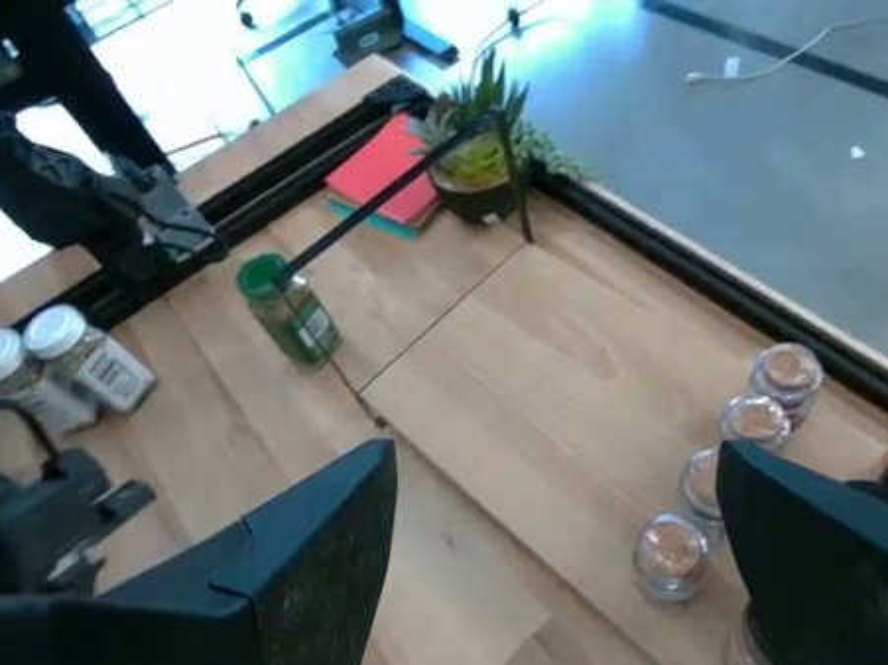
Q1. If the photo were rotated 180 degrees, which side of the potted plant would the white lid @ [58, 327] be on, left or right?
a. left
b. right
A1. b. right

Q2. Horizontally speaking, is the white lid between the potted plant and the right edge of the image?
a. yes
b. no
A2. b. no

